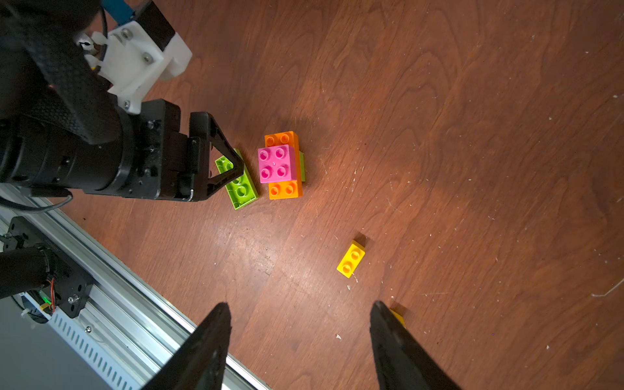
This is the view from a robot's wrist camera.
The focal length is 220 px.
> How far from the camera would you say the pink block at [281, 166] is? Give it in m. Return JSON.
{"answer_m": 0.206}
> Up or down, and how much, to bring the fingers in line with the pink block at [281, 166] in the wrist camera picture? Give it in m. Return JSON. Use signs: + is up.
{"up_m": 0.016}
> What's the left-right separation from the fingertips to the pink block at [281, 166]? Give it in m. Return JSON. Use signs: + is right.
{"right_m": -0.020}
